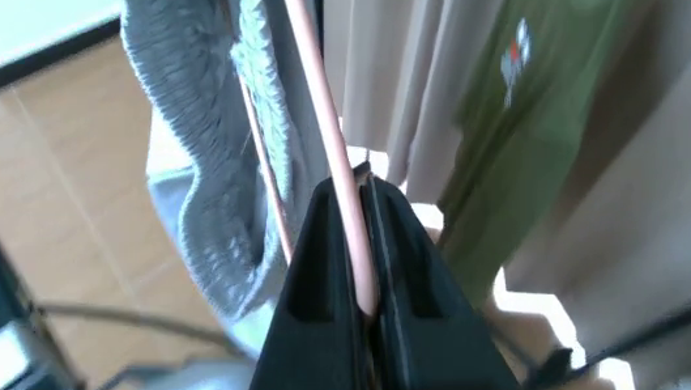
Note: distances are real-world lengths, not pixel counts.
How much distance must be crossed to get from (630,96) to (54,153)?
1.598 metres

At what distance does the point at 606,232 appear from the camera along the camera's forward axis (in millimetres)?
761

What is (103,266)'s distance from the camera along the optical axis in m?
1.182

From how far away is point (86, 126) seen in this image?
4.763ft

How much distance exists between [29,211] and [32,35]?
2.480 ft

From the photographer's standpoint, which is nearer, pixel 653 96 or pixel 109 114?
pixel 653 96

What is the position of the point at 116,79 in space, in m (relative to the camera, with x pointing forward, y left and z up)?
(1.558, 0.858, 0.433)

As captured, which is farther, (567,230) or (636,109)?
(567,230)

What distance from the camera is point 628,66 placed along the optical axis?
0.551m

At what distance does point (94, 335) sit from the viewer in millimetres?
1069

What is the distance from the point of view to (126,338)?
106.3 centimetres

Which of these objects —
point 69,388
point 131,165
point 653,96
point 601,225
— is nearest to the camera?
point 69,388

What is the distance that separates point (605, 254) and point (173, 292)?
3.354ft

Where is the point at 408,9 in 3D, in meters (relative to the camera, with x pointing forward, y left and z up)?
(0.807, -0.116, 0.344)

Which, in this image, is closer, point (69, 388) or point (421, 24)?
point (69, 388)

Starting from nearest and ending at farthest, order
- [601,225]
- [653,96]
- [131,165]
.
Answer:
[653,96] < [601,225] < [131,165]

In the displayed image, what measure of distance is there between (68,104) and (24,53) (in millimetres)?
329

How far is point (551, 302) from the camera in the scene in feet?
3.441

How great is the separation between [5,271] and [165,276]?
775mm

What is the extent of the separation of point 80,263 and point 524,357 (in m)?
1.229

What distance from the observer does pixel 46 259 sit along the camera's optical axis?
1200mm

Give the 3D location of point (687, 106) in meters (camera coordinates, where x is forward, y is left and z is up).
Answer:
(0.530, -0.413, 0.106)

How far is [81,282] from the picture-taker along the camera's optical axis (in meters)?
1.161
